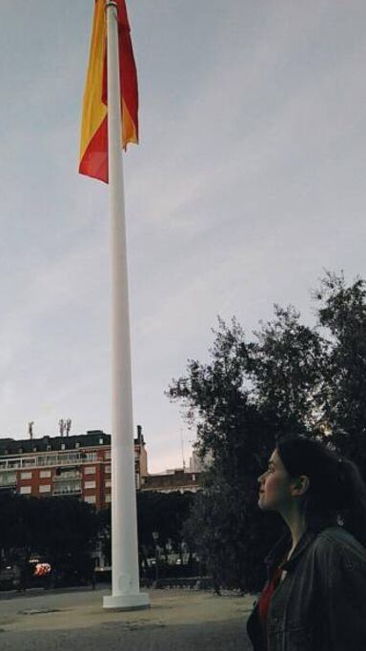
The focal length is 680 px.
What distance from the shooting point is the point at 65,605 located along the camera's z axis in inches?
1338

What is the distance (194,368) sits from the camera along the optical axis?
1636 cm

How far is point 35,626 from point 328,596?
22.7 metres

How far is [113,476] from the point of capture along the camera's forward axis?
86.0 ft

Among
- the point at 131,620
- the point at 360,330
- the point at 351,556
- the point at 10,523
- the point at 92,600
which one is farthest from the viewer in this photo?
the point at 10,523

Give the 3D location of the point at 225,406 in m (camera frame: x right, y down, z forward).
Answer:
(0.98, 1.87, 15.68)

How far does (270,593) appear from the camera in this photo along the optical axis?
2.58 meters

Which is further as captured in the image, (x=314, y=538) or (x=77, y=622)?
(x=77, y=622)

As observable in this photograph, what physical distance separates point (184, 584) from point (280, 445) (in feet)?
167

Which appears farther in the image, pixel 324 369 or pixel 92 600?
pixel 92 600

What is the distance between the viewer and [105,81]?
32454 mm

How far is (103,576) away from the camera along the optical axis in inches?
2678

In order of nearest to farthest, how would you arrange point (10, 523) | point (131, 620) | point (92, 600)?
point (131, 620) < point (92, 600) < point (10, 523)

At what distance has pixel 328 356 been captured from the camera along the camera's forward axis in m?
16.1

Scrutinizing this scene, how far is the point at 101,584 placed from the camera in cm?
6458

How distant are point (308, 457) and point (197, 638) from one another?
50.3 feet

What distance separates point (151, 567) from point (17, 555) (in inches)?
538

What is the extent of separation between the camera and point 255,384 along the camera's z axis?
1609 centimetres

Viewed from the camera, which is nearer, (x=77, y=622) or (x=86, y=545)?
(x=77, y=622)

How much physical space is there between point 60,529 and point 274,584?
63.8m

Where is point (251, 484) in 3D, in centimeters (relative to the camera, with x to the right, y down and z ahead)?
(149, 348, 1482)

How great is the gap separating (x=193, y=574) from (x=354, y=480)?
218 ft

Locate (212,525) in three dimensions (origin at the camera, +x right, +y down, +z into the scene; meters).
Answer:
(0.64, 4.37, 14.82)
